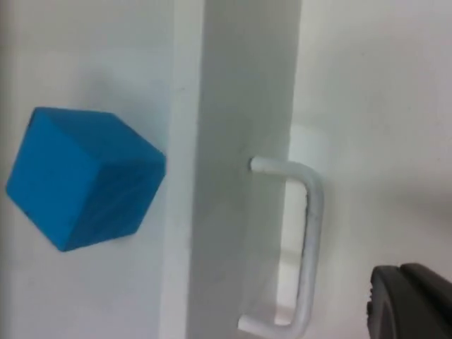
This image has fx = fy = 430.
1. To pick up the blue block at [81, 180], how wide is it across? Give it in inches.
About 2.7 in
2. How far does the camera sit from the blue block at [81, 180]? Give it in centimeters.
About 18.8 cm
